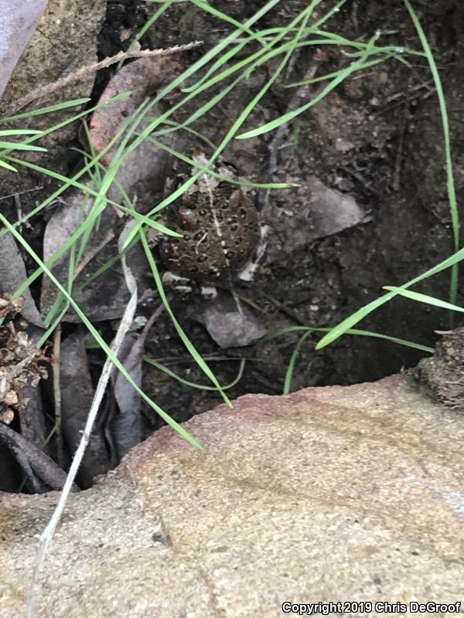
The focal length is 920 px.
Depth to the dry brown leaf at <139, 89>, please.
47.2 centimeters.

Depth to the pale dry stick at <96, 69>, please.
42.6 centimeters.

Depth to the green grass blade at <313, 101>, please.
44.1 centimeters.

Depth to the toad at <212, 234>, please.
52.8 centimeters.

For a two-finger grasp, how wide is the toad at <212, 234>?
5.7 centimeters.

